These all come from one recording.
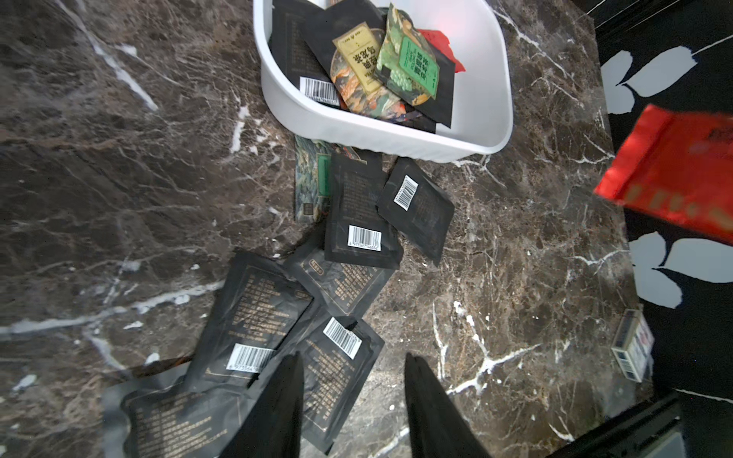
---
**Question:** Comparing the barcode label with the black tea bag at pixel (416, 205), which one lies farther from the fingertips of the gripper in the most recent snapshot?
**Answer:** the black tea bag

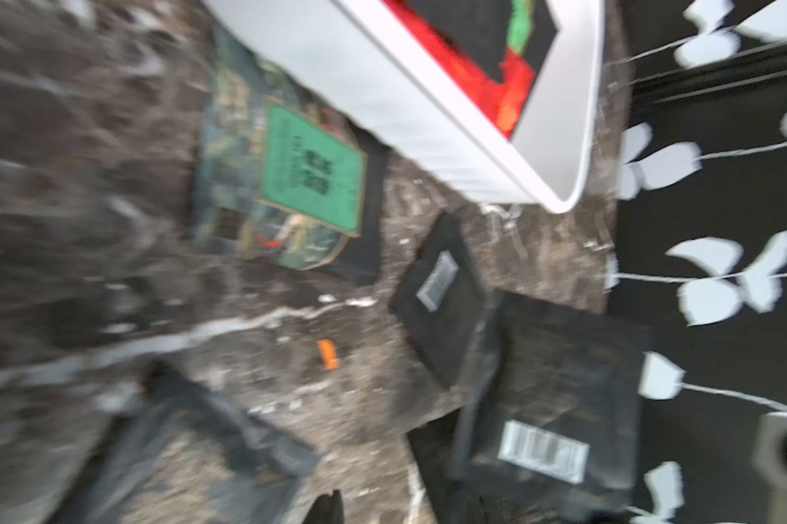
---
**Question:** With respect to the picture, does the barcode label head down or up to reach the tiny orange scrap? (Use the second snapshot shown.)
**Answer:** up

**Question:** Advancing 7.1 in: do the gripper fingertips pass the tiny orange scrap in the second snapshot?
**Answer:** yes

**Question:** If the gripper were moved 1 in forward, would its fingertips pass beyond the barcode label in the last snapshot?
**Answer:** no

